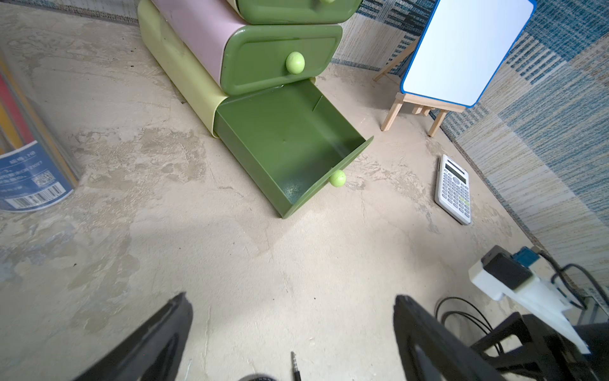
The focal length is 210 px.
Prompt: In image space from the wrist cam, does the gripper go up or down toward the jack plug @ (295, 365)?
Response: down

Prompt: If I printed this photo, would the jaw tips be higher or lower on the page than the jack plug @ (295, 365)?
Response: higher

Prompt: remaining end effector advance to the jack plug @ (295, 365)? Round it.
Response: 2 in

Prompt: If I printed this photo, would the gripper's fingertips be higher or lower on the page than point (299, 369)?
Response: higher

